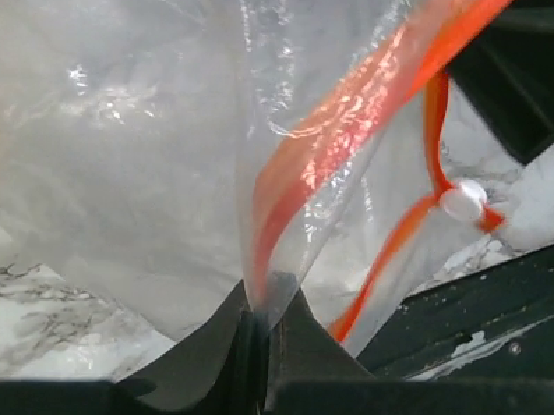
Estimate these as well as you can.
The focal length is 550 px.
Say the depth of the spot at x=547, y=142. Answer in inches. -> Approx. 8.5 inches
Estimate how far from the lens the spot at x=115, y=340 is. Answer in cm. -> Approx. 36.2 centimeters
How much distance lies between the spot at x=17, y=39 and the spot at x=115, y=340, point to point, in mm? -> Approx. 201 millimeters
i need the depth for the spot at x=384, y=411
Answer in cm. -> Approx. 3.2 centimeters
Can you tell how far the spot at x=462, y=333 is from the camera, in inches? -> Approx. 18.5 inches
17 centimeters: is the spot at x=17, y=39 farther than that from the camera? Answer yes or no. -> Yes
